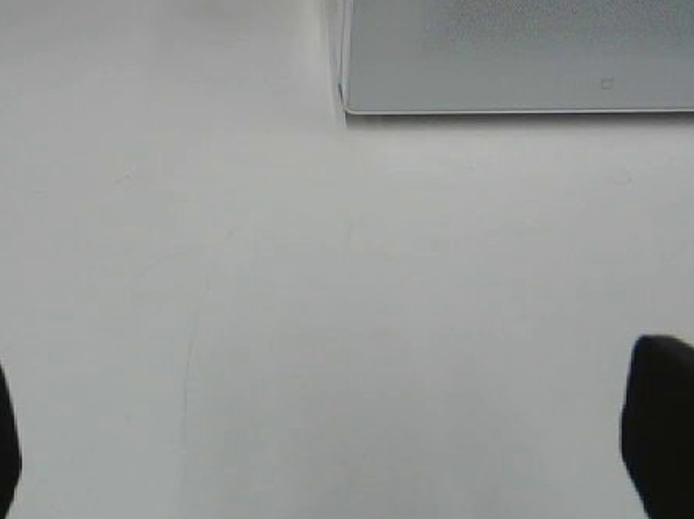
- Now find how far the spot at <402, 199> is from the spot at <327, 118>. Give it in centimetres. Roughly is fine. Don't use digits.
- nine centimetres
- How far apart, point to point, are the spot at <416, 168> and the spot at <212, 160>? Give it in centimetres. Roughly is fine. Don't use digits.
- thirteen centimetres
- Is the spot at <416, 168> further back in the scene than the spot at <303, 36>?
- no
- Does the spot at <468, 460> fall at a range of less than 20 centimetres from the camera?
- no
